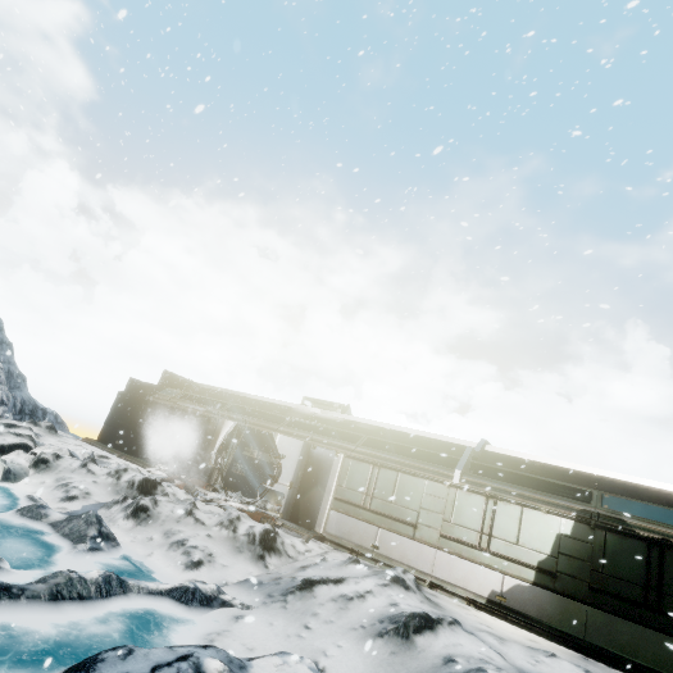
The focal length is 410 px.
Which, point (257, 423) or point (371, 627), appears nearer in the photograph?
point (371, 627)

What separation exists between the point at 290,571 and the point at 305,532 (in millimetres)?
2616

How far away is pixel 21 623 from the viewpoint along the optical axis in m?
5.64

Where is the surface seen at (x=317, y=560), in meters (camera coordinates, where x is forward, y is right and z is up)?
(11.44, -0.56, -6.41)

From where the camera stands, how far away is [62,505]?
1101 cm

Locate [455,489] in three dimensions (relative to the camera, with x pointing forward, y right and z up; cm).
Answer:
(1199, 347, -454)

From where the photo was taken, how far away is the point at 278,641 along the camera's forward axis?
23.1 feet

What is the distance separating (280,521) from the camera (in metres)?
13.3

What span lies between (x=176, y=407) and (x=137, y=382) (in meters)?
5.04

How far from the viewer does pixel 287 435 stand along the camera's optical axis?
16.0 metres

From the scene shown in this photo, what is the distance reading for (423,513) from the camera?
1212 cm

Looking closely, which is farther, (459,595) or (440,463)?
(440,463)

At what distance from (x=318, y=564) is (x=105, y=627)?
5453 mm

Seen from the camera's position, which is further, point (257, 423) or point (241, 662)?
point (257, 423)

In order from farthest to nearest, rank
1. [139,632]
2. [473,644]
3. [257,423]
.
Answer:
[257,423] > [473,644] > [139,632]

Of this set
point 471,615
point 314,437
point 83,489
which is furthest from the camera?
point 314,437

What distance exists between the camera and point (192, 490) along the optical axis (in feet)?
47.6

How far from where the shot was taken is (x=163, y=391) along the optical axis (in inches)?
841

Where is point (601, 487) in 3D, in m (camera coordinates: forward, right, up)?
(12.33, 7.88, -4.58)

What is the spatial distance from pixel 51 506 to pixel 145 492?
2.68 meters

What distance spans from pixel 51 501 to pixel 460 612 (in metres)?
11.2

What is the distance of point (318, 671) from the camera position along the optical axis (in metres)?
6.43

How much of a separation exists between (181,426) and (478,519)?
13.1 metres
